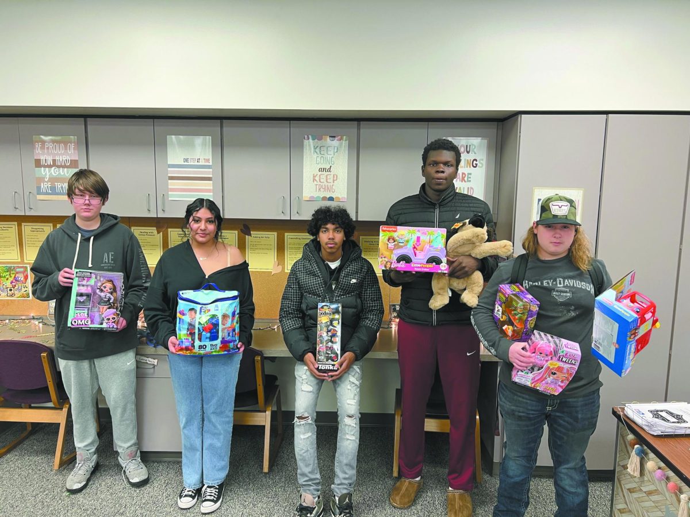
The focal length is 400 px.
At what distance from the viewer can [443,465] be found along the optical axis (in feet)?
8.05

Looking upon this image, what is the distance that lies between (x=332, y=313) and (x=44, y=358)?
5.24ft

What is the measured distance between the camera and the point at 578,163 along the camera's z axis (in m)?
2.18

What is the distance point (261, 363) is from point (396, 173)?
1379mm

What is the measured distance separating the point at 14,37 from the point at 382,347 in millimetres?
2699

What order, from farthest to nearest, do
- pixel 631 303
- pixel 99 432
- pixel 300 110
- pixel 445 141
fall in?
pixel 99 432 → pixel 300 110 → pixel 445 141 → pixel 631 303

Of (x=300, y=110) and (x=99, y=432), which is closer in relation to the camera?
(x=300, y=110)

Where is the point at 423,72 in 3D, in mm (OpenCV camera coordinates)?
(430, -1023, 2213)

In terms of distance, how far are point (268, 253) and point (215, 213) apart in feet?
3.17

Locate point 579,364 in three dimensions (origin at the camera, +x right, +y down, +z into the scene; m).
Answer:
(0.88, 0.40, 1.51)

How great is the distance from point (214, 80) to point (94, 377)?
1.74 meters

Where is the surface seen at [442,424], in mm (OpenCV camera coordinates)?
(552, 939, 2285)

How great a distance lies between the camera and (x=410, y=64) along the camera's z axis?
2.21 meters

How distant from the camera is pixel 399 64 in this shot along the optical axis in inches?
87.3

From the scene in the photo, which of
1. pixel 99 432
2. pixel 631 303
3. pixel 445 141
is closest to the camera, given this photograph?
pixel 631 303

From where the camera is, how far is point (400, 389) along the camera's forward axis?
8.26 feet

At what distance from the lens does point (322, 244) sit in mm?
1989

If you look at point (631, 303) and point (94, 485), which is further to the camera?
point (94, 485)

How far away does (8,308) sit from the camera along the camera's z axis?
9.59ft

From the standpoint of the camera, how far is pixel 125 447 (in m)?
2.23

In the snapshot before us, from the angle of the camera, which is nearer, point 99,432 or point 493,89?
point 493,89

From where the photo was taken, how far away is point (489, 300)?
5.43 ft

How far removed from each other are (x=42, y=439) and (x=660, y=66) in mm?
4294
